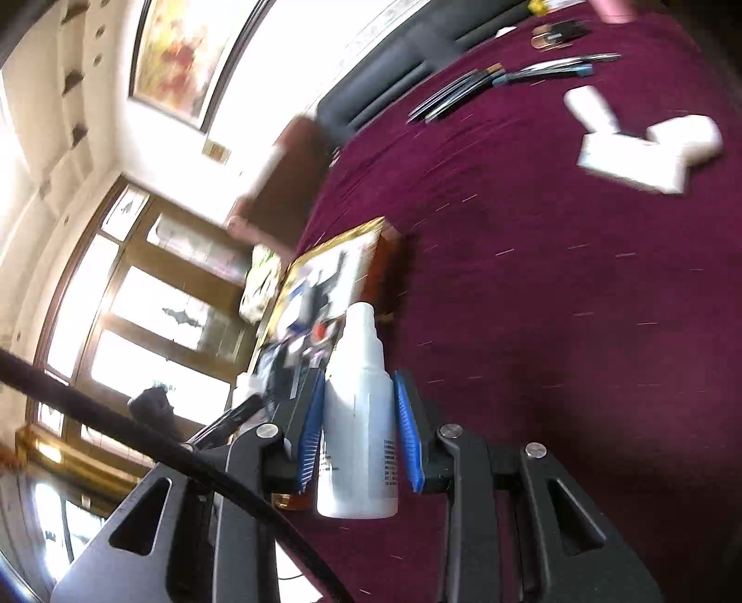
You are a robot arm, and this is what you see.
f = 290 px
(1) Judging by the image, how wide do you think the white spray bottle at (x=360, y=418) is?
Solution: ~1.0 inches
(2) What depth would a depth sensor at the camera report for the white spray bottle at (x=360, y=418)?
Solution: ~3.8 inches
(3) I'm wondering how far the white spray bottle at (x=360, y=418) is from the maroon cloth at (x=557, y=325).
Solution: ~5.0 inches
